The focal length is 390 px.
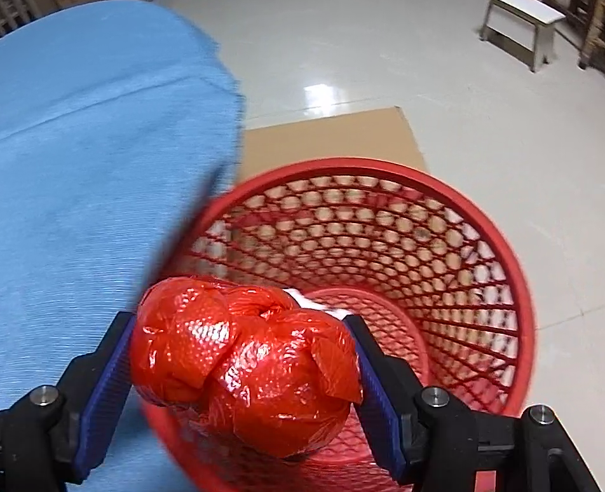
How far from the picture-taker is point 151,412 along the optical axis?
19.3 cm

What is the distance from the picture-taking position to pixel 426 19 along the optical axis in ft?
4.74

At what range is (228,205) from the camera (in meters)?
0.27

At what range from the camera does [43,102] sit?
0.31m

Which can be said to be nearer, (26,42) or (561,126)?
(26,42)

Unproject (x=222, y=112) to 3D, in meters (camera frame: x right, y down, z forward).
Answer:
(-0.057, -0.099, 0.272)

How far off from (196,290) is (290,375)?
3.8 centimetres

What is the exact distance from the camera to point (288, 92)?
1259 millimetres

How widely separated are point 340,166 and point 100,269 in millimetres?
176

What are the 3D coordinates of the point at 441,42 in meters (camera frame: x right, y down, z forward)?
(0.588, -0.781, 1.336)

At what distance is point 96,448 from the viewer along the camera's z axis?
0.218 feet

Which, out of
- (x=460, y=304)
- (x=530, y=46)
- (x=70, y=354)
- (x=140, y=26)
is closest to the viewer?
(x=70, y=354)

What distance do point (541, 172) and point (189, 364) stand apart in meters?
1.14

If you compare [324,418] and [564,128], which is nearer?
[324,418]

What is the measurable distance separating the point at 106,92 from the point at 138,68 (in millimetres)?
38

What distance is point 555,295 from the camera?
767 mm

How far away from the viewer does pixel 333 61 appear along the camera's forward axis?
4.363 ft

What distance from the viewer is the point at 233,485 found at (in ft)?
0.57

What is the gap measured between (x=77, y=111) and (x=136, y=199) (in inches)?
5.83

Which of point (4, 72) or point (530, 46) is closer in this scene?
point (4, 72)

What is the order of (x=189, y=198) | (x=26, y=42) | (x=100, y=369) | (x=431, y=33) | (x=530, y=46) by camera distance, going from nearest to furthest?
1. (x=100, y=369)
2. (x=189, y=198)
3. (x=26, y=42)
4. (x=530, y=46)
5. (x=431, y=33)

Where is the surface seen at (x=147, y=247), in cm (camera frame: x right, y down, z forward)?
(-8.4, 0.2, 20.1)

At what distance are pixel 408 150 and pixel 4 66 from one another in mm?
589
